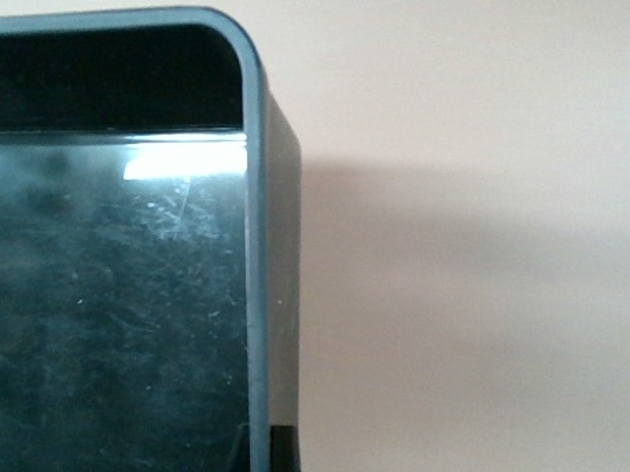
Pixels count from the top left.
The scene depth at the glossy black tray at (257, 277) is 12.6 cm.
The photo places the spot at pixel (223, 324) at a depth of 22.4 cm.
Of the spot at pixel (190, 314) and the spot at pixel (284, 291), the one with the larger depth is the spot at pixel (190, 314).
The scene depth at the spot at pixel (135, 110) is 19.4 cm.
